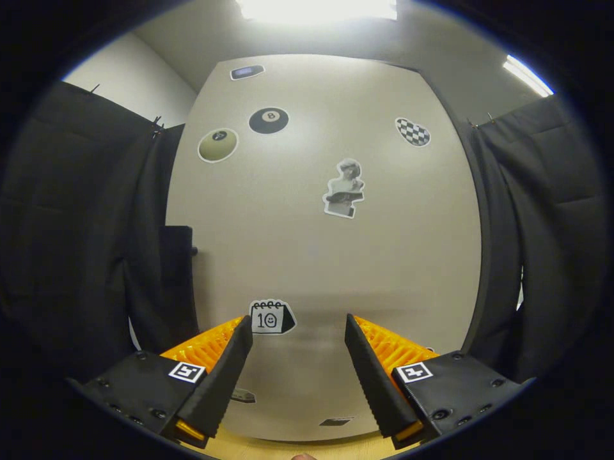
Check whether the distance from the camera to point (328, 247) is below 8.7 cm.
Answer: No.
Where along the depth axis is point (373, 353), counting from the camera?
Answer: It's 8.8 cm away.
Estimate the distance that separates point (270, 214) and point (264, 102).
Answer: Roughly 14.9 cm.
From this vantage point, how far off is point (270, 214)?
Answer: Somewhere near 16.8 cm.
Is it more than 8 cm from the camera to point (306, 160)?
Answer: Yes.
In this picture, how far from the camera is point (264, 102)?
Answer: I'd estimate 18.3 cm.
